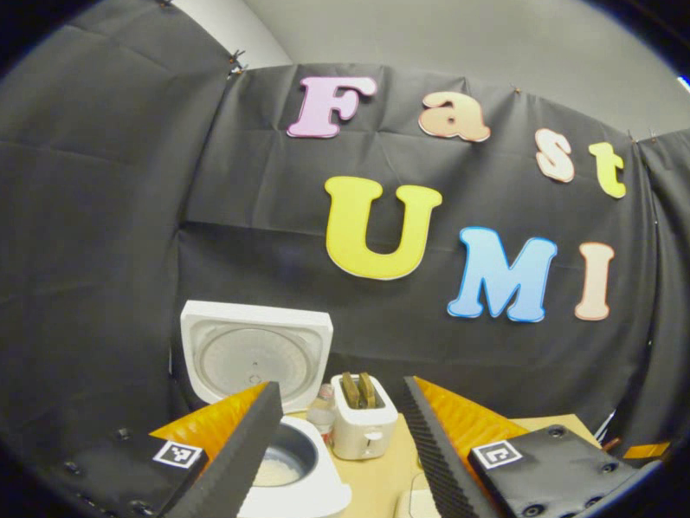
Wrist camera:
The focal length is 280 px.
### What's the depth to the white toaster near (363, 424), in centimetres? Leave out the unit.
49.3

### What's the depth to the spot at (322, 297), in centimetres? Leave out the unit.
86.2

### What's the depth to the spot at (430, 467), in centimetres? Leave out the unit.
7.5

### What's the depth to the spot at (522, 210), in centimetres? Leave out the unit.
77.0

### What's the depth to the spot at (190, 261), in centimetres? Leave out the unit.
91.9

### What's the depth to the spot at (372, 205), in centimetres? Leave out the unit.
85.4

